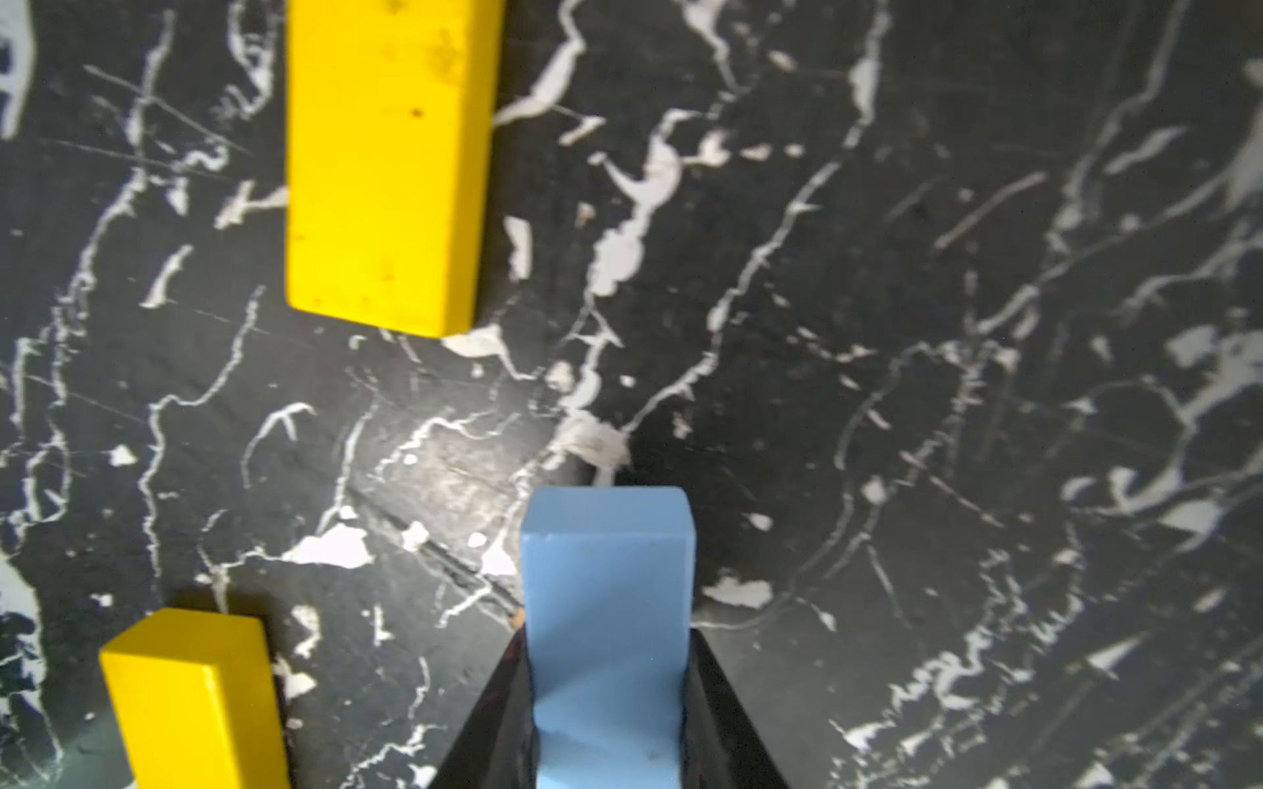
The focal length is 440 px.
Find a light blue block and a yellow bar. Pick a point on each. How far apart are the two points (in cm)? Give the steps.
Light blue block: at (607, 540), depth ≈ 7.1 cm
Yellow bar: at (392, 64), depth ≈ 7.0 cm
Offset in the image plane ≈ 7.9 cm
Depth offset = 7.1 - 7.0 = 0.1 cm
Straight-line distance = √(offset in the image plane² + depth offset²) = √(7.9² + 0.1²) = 7.9 cm
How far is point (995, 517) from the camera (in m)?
0.093
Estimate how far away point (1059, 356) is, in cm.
8.5
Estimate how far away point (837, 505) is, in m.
0.095
